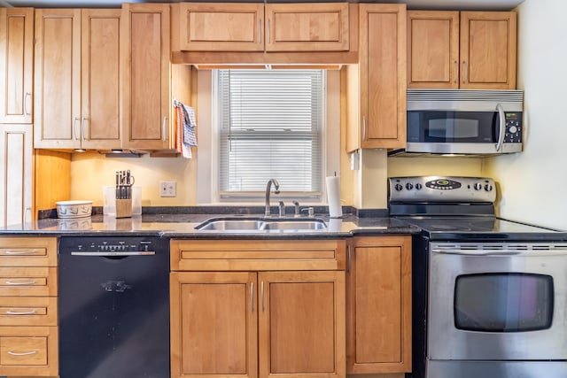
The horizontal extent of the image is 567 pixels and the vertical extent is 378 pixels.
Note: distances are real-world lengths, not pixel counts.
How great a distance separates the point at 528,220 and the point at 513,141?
0.48 m

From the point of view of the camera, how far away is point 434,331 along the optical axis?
1693mm

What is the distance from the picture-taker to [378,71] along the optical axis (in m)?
2.06

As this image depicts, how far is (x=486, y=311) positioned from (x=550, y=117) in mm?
1115

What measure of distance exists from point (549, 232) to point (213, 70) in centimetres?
228

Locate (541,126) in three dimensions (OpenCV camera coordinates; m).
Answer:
(1.46, -0.36, 1.93)

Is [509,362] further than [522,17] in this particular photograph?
No

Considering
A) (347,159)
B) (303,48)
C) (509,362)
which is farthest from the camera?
(347,159)

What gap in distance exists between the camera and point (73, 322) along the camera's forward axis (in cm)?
176

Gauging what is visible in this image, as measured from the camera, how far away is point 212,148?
2508 mm

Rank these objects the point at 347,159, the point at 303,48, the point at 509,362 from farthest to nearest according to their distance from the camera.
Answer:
the point at 347,159, the point at 303,48, the point at 509,362

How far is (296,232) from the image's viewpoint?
1763 mm

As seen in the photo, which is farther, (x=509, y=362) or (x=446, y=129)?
(x=446, y=129)

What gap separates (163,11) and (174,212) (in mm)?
1312

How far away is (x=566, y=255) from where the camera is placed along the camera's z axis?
1.64 m

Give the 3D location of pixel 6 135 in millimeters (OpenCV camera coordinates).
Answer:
(-1678, -328, 2064)

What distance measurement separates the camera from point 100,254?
1.76 metres

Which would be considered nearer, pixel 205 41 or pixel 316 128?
pixel 205 41

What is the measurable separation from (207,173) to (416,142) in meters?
1.44

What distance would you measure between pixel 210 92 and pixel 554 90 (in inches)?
83.1

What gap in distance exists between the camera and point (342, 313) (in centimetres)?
177

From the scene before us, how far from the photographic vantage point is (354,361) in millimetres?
1846

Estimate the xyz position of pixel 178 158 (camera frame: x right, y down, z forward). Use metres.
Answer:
(-0.77, -0.23, 2.49)
